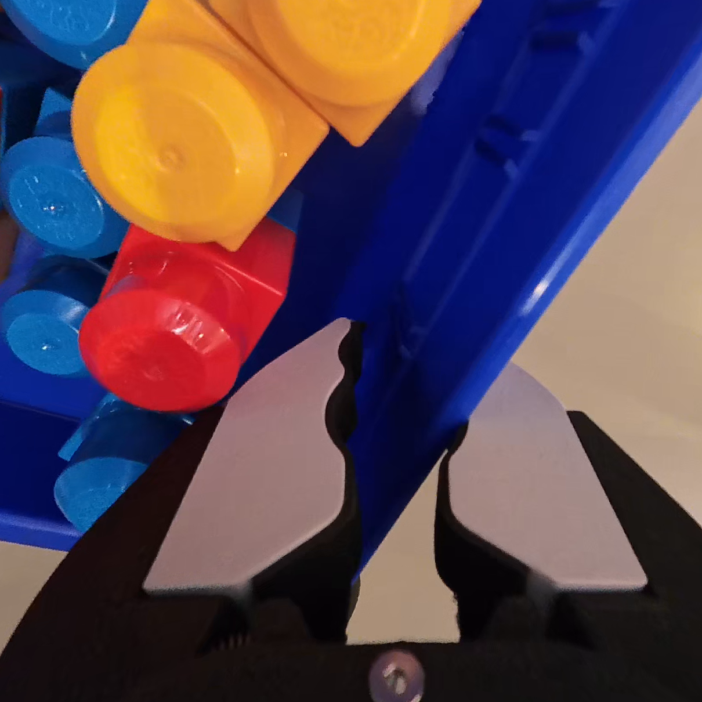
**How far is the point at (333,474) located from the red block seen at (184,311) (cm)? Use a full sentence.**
The direct distance between the point at (333,474) and the red block seen at (184,311) works out to 4.4 cm.

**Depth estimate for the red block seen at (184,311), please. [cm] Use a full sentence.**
Measured from the camera, the red block seen at (184,311) is 9.7 cm away.

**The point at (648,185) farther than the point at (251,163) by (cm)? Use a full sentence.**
From the camera, the point at (648,185) is more distant than the point at (251,163) by 8.5 cm.

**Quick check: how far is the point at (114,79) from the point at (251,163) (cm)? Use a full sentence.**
The direct distance between the point at (114,79) and the point at (251,163) works out to 2.2 cm.

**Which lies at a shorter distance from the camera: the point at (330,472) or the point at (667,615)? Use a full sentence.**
Comparing the point at (330,472) with the point at (667,615), the nearer to the camera is the point at (667,615).

